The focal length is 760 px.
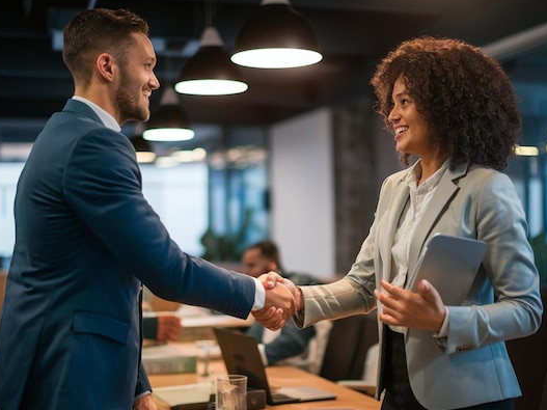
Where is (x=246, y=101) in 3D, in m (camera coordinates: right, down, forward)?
(-0.35, -1.34, 9.89)

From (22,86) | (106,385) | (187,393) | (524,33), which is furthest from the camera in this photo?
(22,86)

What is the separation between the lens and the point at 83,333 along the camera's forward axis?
5.39 ft

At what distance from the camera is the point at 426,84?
189 centimetres

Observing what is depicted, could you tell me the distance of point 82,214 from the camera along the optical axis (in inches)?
65.9

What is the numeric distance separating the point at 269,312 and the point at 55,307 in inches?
27.5

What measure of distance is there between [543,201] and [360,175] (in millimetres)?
3671

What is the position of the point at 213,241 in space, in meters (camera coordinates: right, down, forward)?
(-0.82, 0.50, 10.44)

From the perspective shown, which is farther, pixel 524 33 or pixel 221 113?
pixel 221 113

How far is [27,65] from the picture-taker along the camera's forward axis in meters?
7.62

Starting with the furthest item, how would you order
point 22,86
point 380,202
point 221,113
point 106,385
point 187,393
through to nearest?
point 221,113 → point 22,86 → point 187,393 → point 380,202 → point 106,385

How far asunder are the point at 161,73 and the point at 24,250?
683 centimetres

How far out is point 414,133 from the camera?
193cm

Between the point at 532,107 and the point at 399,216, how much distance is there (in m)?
3.98

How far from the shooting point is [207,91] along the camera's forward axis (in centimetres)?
404

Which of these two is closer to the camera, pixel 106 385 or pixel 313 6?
pixel 106 385

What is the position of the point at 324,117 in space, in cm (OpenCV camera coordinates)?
(62, -107, 935)

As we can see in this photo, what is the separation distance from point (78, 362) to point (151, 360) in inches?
77.1

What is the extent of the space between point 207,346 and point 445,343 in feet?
6.62

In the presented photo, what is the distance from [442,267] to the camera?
5.43 ft

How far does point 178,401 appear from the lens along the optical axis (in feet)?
8.89

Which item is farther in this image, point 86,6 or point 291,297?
point 86,6

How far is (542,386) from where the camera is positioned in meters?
2.78
